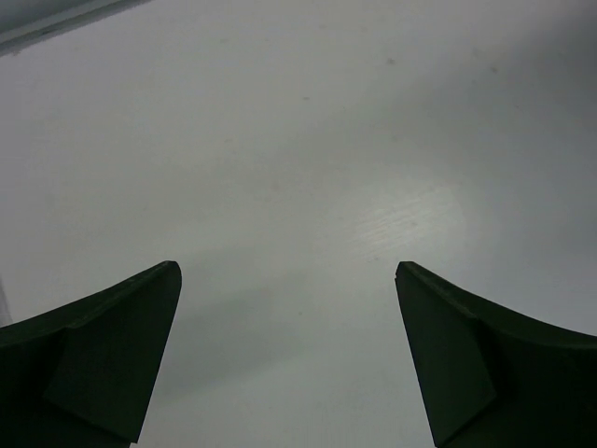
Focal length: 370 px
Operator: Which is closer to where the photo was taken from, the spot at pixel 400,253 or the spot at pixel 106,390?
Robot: The spot at pixel 106,390.
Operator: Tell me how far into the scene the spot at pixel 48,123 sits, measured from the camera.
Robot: 38.9 centimetres.
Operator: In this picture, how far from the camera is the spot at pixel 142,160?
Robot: 38.1 centimetres.
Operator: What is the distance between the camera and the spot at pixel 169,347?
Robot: 36.8 centimetres.
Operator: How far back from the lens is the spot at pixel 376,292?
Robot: 36.0 centimetres.
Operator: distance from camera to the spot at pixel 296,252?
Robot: 36.7 centimetres.
